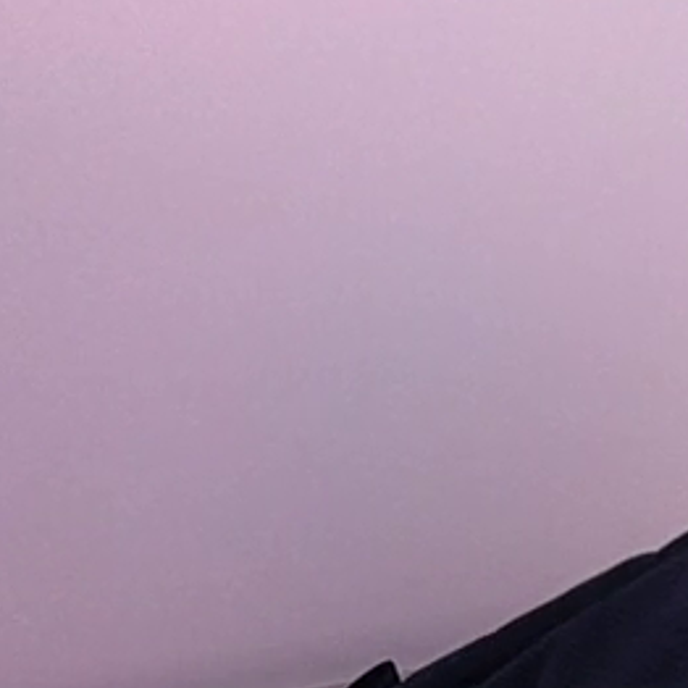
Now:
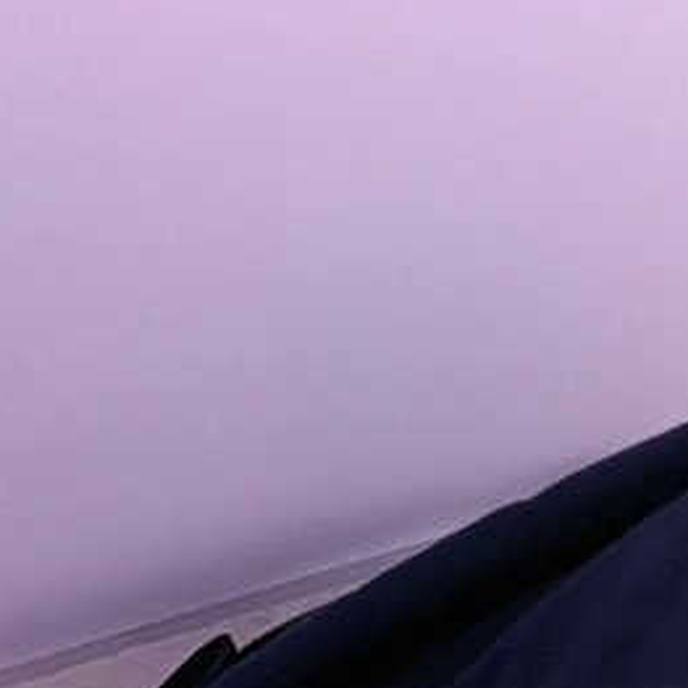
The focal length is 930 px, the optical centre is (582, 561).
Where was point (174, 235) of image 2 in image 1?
[237, 369]
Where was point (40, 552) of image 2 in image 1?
[119, 632]
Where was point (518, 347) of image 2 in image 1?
[559, 481]
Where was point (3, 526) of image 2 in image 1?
[88, 606]
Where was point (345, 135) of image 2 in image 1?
[386, 286]
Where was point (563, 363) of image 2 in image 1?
[604, 497]
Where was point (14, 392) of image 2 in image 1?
[100, 493]
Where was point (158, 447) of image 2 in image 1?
[225, 551]
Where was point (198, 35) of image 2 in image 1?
[252, 198]
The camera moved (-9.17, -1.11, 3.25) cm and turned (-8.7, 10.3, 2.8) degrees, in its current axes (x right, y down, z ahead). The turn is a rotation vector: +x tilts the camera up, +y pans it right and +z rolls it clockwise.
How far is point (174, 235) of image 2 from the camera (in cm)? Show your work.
Same point in image 1: (237, 369)
Lens distortion: too large to triangulate
Depth ≈ 40.5 cm
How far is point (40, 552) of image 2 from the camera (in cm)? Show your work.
Same point in image 1: (119, 632)
Lens distortion: too large to triangulate
Depth ≈ 45.8 cm
